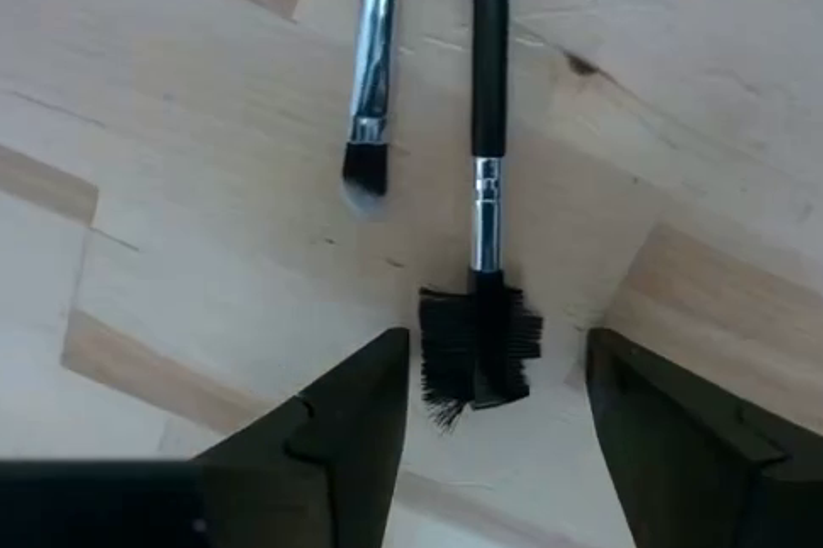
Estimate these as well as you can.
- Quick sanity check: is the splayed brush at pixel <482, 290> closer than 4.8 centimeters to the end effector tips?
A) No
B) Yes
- B
